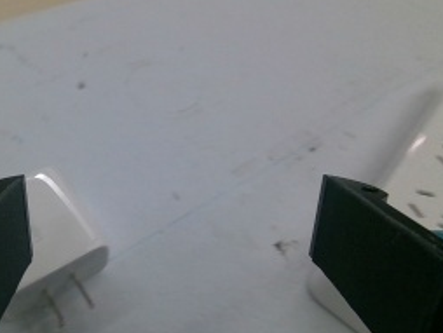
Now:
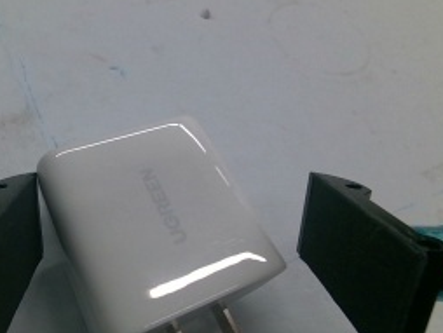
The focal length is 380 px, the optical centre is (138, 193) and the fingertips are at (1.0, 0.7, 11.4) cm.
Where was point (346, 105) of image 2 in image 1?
[180, 133]
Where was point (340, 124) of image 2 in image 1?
[176, 147]
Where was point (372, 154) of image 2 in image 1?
[197, 163]
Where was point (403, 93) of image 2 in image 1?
[223, 117]
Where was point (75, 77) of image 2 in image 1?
out of view
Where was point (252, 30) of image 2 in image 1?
[114, 91]
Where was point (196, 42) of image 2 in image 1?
[73, 107]
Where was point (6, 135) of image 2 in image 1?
out of view
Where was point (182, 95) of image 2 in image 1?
[63, 147]
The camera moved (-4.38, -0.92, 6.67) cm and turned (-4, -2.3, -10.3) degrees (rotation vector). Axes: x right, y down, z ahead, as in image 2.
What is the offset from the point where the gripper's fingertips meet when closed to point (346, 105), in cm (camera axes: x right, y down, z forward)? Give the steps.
Match in image 1: (180, 133)
Lens distortion: small
Corrected for the turn = (180, 133) rotated by (4, 2.3, 10.3) degrees = (209, 115)
Disparity in x = 209 - 346 = -137 px
Pixels from centre = 209 - 138 = 71 px
Depth = (focal length * move right - pixels from centre * move ahead) / disparity = (380 * (-4.38) - 71 * 6.67) / (-137) = (-1664.4 - 473.57) / (-137) = -2137.97 / (-137) = 15.6 cm
Right of the camera = (x - centre x) * depth / focal length = (346 - 138) * 15.6 / 380 = 8.5 cm
Down from the camera = (y - centre y) * depth / focal length = (105 - 193) * 15.6 / 380 = -3.6 cm
Offset = (right, down, depth) - fingertips = (8.5, -3.6, 15.6) - (1.0, 0.7, 11.4) = (7.5, -4.3, 4.2) cm
If I closed now, would that point be between the fingertips? no
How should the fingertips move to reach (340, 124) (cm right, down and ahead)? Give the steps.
Match in image 1: (176, 147)
Lens distortion: small
Corrected for the turn = (176, 147) rotated by (4, 2.3, 10.3) degrees = (202, 129)
Disparity in x = 202 - 340 = -138 px
Pixels from centre = 202 - 138 = 64 px
Depth = (focal length * move right - pixels from centre * move ahead) / disparity = (380 * (-4.38) - 64 * 6.67) / (-138) = (-1664.4 - 426.88) / (-138) = -2091.28 / (-138) = 15.2 cm
Right of the camera = (x - centre x) * depth / focal length = (340 - 138) * 15.2 / 380 = 8.1 cm
Down from the camera = (y - centre y) * depth / focal length = (124 - 193) * 15.2 / 380 = -2.8 cm
Offset = (right, down, depth) - fingertips = (8.1, -2.8, 15.2) - (1.0, 0.7, 11.4) = (7.1, -3.5, 3.8) cm
If I closed now, would that point be between the fingertips? no
